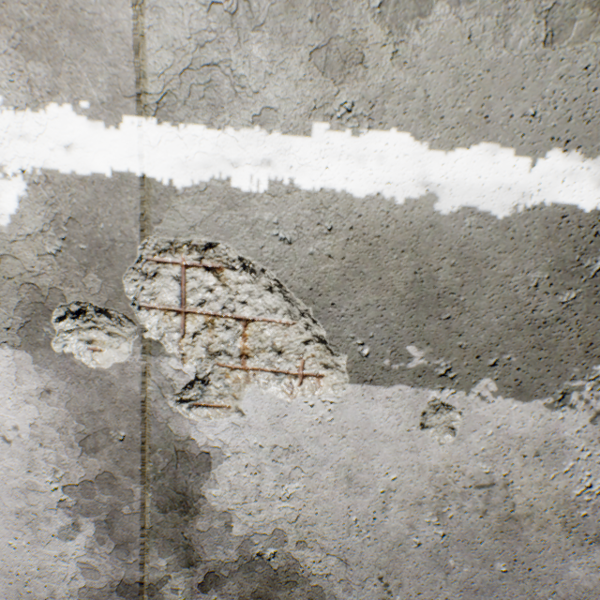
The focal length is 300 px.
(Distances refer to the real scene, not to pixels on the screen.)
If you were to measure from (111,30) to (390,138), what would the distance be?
64 centimetres

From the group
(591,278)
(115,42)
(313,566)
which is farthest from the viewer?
(313,566)

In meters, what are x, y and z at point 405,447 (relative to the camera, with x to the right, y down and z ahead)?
(0.28, 0.39, 0.80)

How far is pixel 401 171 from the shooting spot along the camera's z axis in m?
0.68

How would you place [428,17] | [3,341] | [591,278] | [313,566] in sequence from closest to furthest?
1. [428,17]
2. [591,278]
3. [3,341]
4. [313,566]

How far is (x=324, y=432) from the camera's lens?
0.80 meters

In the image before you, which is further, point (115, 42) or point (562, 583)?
point (562, 583)

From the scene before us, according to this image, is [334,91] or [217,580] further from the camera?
[217,580]

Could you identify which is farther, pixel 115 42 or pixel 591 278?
pixel 591 278

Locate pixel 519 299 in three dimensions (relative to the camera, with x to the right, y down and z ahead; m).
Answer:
(0.53, 0.00, 0.72)

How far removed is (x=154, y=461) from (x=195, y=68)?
0.99 m

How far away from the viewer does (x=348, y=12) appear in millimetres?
609

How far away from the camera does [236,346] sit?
774 mm

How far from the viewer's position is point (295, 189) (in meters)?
0.70

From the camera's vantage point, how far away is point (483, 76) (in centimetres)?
62

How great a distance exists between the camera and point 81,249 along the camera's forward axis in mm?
748

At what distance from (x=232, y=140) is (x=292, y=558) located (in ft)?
3.70

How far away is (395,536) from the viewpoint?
0.84 metres

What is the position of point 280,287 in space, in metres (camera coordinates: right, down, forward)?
(-0.05, -0.03, 0.74)

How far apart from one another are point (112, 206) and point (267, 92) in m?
0.45

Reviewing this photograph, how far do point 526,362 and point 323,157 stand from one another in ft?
2.30

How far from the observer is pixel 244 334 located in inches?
30.2

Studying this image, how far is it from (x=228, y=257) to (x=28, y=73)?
59 cm
